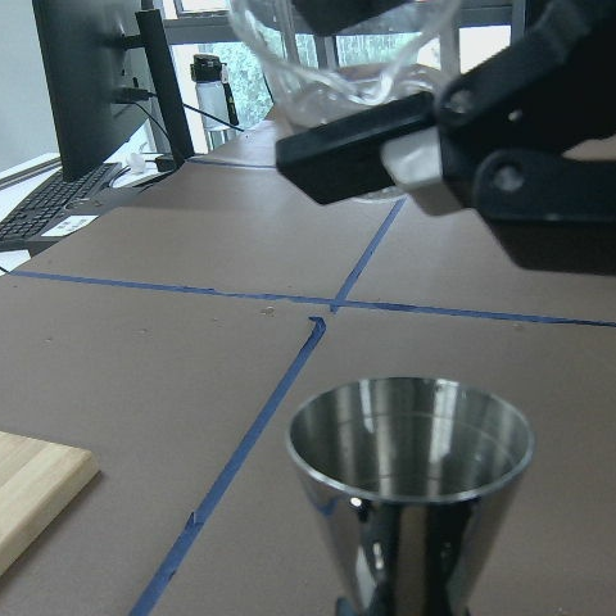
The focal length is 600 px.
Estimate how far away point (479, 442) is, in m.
0.19
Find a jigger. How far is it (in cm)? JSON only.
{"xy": [411, 462], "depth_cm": 19.9}
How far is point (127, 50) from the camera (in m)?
1.03
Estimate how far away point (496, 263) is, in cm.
61.1
